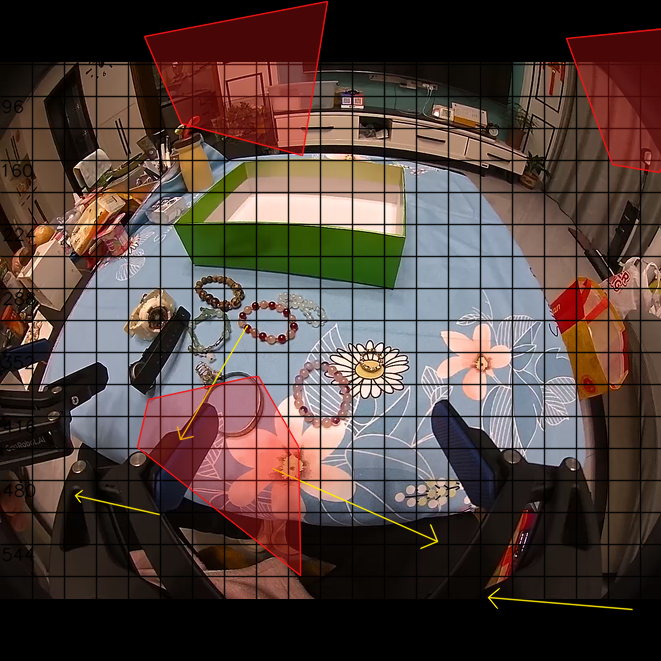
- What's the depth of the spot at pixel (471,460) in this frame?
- 69 mm
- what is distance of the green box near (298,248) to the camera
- 258 mm
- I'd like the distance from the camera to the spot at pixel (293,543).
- 371 mm
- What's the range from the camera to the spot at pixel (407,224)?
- 352 mm
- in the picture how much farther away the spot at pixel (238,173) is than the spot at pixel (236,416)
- 148 mm
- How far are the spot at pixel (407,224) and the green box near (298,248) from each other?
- 196 mm
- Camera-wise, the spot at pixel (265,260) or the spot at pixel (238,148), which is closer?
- The spot at pixel (265,260)
